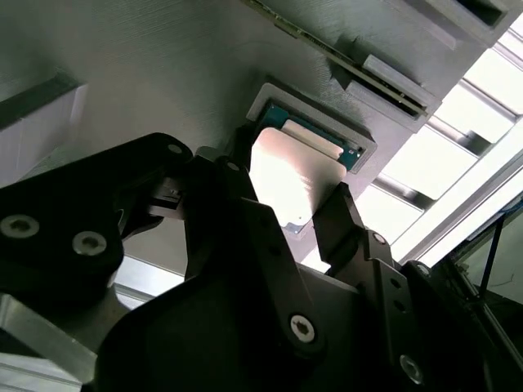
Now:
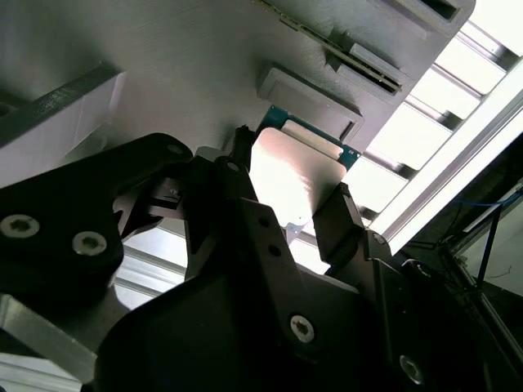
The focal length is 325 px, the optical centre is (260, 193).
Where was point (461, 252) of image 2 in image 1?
[462, 260]
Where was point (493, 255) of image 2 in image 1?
[495, 263]
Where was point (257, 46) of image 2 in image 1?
[247, 55]
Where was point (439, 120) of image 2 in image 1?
[461, 142]
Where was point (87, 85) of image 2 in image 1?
[31, 103]
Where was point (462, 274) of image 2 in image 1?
[464, 282]
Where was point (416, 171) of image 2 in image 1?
[433, 201]
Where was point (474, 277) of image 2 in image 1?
[475, 285]
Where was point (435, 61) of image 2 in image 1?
[464, 76]
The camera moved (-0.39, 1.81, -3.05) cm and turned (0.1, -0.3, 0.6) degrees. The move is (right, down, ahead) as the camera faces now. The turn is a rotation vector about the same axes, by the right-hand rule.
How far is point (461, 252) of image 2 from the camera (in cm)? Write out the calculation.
Same point in image 1: (462, 260)
Lens distortion: small
Corrected for the turn = (462, 260) rotated by (-0.1, 0.3, -0.6) degrees = (465, 259)
Disparity in y = 259 − 252 = 7 px, too small to triangulate
Estimated depth ≈ 118.6 cm
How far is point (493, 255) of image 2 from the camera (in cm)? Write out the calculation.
Same point in image 1: (495, 263)
Lens distortion: small
Corrected for the turn = (495, 263) rotated by (-0.1, 0.3, -0.6) degrees = (498, 261)
Disparity in y = 261 − 255 = 6 px, too small to triangulate
Estimated depth ≈ 121.4 cm
